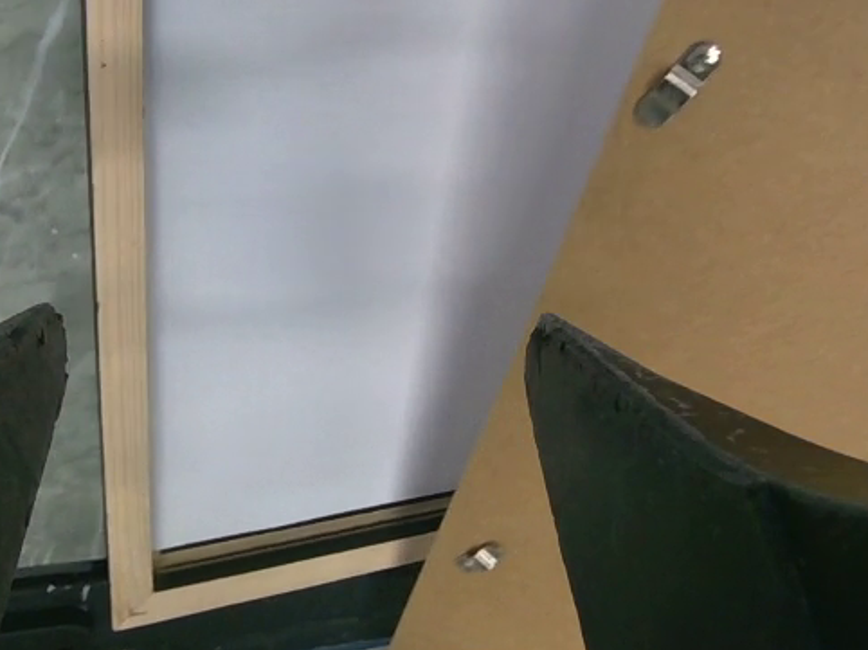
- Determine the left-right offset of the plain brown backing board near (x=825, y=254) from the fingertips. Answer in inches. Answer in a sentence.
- Laterally, the plain brown backing board near (x=825, y=254) lies away from the gripper tips by 5.0in to the right.
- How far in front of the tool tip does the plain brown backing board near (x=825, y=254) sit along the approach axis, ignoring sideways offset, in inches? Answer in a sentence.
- The fingertips would draw even with the plain brown backing board near (x=825, y=254) after a forward move of 1.4in.
